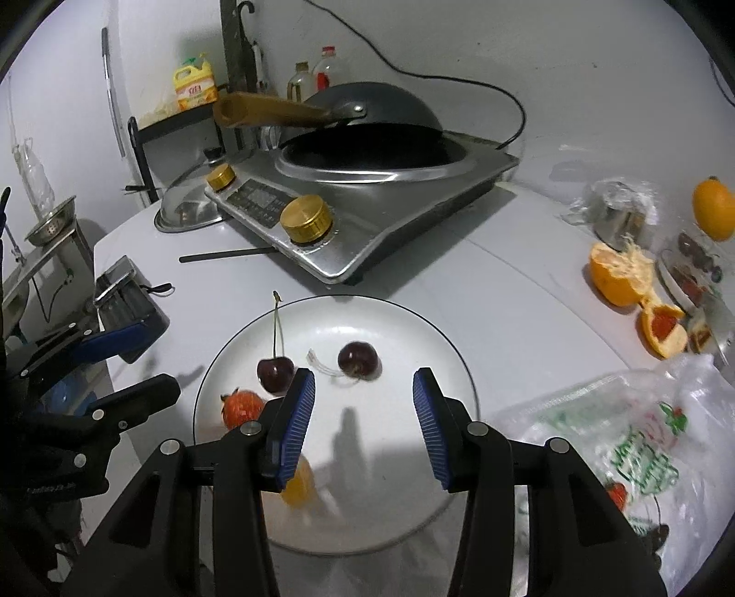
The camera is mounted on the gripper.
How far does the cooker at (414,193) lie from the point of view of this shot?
25.3 cm
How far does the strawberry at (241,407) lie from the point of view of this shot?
15.4 cm
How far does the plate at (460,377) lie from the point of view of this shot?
17.1 cm
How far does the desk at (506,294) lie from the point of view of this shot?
26.6 cm
